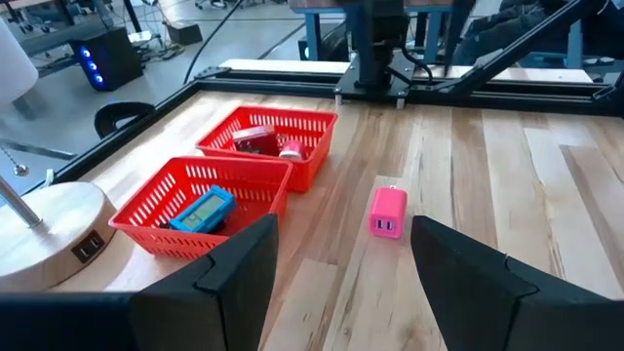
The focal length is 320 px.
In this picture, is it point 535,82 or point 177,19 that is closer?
point 535,82

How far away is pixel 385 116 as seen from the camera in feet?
1.686

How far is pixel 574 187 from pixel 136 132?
63.0 cm

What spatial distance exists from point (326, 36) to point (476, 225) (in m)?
1.529

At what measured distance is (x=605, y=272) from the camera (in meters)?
0.269

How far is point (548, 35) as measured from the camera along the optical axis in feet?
1.364

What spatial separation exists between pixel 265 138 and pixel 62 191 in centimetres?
25.1

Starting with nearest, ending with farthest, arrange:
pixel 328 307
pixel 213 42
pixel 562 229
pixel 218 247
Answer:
pixel 218 247
pixel 328 307
pixel 562 229
pixel 213 42

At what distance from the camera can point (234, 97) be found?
0.627 metres

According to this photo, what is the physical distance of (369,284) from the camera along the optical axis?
284 millimetres

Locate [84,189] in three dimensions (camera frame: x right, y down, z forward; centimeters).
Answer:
(-27.6, 1.4, 37.5)

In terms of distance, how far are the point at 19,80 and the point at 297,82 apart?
0.432m

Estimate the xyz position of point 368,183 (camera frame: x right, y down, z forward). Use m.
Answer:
(0.067, 0.007, 0.391)

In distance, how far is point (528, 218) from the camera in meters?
0.322

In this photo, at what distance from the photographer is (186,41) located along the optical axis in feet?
12.005

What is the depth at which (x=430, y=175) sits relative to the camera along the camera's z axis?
389 millimetres

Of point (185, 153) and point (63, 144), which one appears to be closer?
point (185, 153)
